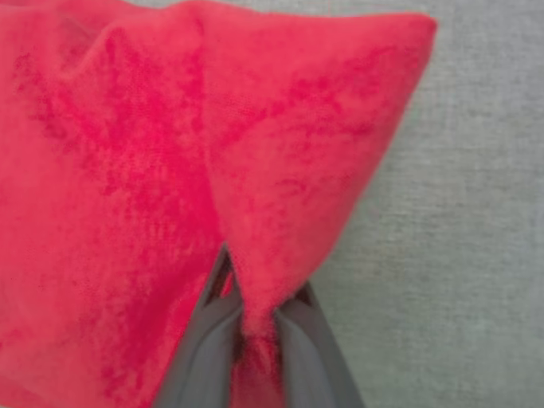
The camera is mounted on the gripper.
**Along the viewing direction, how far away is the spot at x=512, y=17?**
Approximately 152 millimeters

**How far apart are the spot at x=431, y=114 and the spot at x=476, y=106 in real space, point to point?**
Approximately 16 millimeters

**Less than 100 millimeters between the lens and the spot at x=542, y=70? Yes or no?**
No

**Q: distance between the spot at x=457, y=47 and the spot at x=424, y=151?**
Approximately 42 millimeters

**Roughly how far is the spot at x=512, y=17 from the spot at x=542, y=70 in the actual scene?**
Approximately 24 millimeters

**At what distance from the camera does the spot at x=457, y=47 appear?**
Approximately 151 millimeters

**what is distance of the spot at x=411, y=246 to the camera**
Approximately 142 millimeters

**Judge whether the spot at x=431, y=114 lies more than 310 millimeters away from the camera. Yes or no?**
No

